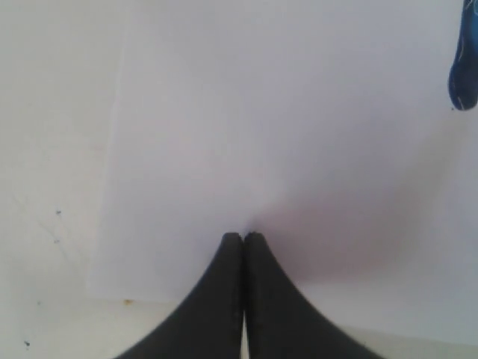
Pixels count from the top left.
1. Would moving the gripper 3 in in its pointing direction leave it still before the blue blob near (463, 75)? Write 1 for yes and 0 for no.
0
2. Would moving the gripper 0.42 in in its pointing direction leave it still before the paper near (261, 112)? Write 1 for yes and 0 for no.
1
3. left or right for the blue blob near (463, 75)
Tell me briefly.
right
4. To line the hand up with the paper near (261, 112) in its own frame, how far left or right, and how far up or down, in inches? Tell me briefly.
Shift 0.3 in to the right and 1.7 in up.
